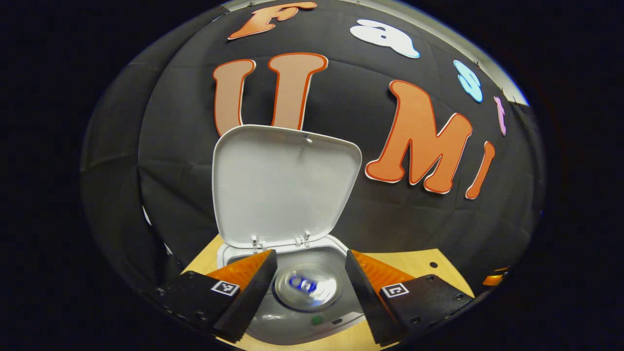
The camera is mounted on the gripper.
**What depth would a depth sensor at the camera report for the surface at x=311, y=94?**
30.9 centimeters

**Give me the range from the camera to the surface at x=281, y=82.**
28.6 centimeters

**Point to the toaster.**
not found

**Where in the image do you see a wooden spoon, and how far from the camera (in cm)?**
wooden spoon not found

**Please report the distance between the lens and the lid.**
20.6 centimeters

